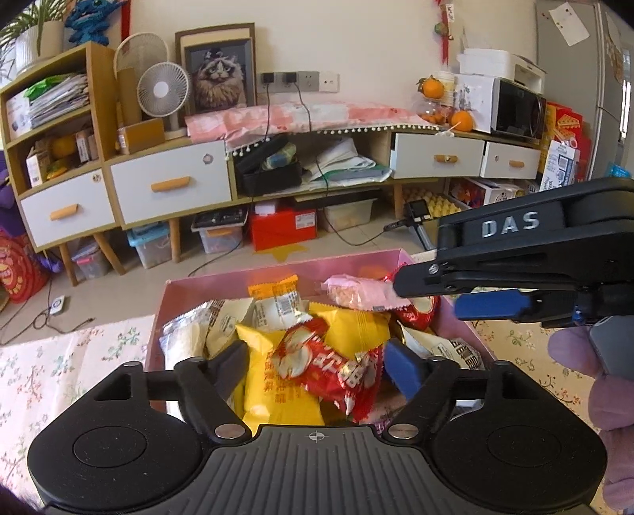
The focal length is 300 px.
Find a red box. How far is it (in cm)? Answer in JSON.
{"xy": [283, 227], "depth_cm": 99.3}
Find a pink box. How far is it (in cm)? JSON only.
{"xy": [277, 269], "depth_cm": 28.9}
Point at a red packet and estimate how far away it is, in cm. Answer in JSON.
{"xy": [337, 368], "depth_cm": 15.1}
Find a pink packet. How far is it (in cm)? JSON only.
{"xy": [352, 295], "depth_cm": 23.5}
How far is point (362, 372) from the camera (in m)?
0.15
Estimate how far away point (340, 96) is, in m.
1.05
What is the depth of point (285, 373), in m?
0.16
